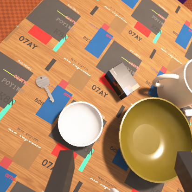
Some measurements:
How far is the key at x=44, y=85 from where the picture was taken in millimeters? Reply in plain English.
381 mm.
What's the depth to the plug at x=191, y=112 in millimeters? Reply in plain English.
I'd say 441 mm.
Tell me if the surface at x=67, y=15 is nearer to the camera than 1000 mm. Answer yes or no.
yes
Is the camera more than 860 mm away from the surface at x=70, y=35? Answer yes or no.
no
